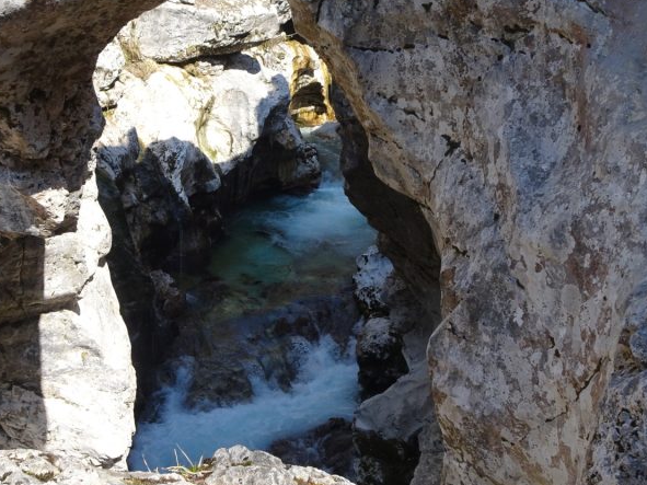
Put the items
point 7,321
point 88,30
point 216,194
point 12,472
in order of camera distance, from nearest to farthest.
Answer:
1. point 12,472
2. point 88,30
3. point 7,321
4. point 216,194

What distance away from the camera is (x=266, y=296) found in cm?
1210

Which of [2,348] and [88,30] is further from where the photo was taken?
[2,348]

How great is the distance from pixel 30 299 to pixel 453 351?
9.68 ft

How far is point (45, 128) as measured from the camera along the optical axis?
3679 millimetres

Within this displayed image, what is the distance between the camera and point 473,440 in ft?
15.4

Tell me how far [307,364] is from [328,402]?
88 centimetres

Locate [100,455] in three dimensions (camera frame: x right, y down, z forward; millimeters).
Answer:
(-1703, 1622, 5160)

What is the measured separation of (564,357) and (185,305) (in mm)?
8549

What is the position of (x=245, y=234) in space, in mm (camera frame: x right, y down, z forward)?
(-1667, -169, 14479)

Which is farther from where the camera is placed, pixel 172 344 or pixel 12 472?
pixel 172 344

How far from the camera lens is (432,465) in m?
6.63

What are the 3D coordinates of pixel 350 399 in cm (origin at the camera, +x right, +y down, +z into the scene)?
(38, 230, 1030)

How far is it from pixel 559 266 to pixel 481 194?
0.99 meters

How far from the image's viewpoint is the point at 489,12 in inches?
180

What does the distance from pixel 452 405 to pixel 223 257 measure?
9211 mm

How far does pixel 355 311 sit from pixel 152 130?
16.0ft

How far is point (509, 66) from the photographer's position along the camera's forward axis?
14.8ft

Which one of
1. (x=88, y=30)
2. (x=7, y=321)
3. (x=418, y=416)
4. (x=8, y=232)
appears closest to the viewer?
(x=88, y=30)

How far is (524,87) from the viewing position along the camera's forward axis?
4.36m

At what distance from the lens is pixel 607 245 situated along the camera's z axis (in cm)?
354

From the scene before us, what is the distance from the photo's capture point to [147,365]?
10212 millimetres

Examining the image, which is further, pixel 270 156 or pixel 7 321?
pixel 270 156
